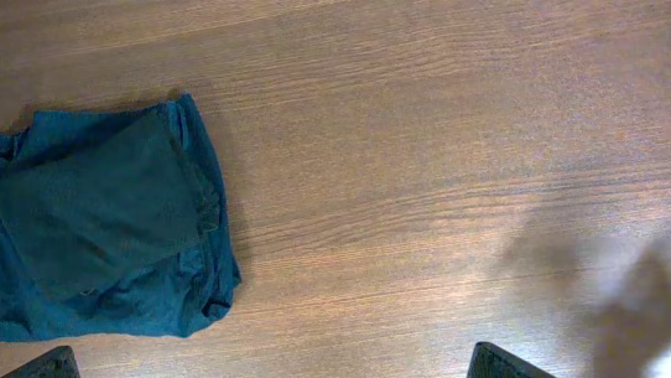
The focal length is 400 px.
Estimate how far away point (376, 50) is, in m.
0.45
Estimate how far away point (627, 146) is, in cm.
42.4
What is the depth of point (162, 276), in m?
0.43
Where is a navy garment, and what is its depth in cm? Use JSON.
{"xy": [170, 298], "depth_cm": 42.5}
